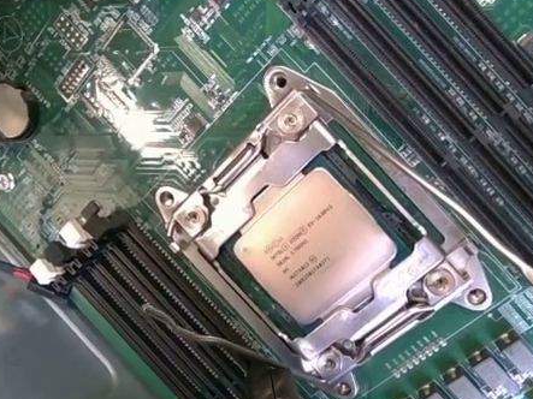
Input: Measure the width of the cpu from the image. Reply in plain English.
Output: About 4.4 centimetres.
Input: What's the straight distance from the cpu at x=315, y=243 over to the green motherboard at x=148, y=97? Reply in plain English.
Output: It comes to 7.8 centimetres.
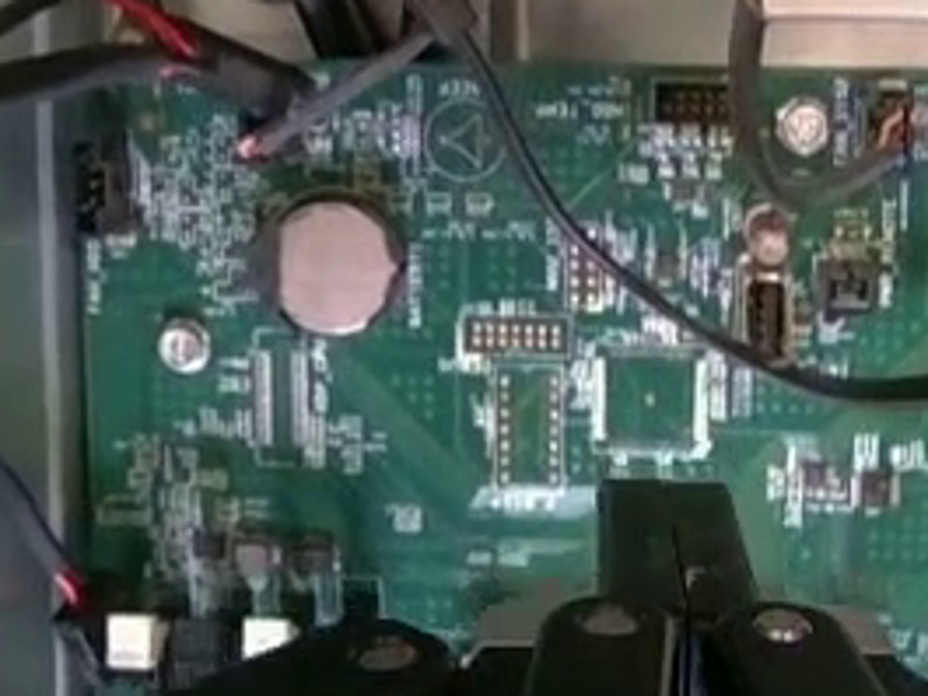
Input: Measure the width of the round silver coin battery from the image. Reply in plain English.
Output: About 2.3 centimetres.
